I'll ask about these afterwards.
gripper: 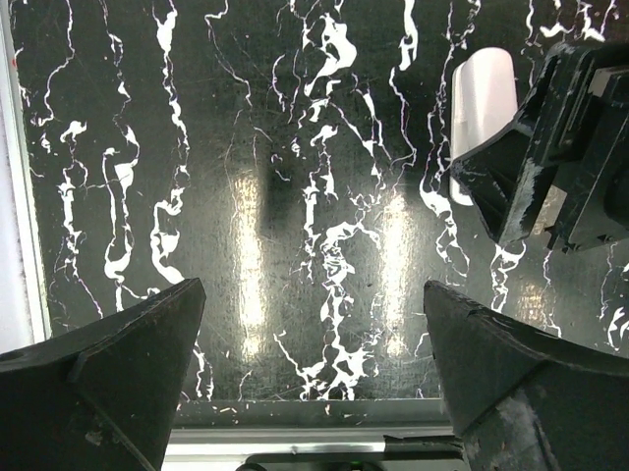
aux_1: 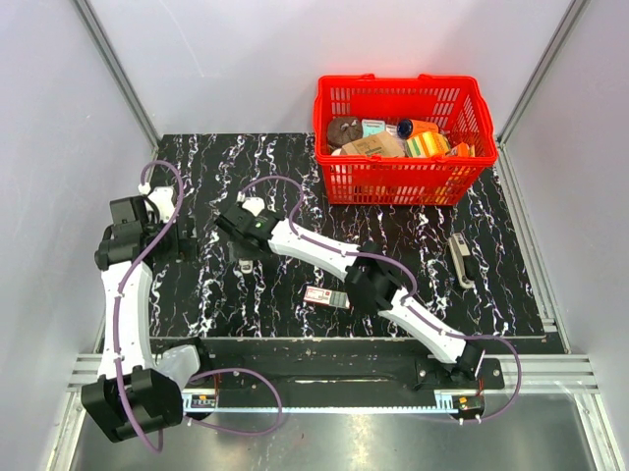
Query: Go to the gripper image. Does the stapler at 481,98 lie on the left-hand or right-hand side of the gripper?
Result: Right
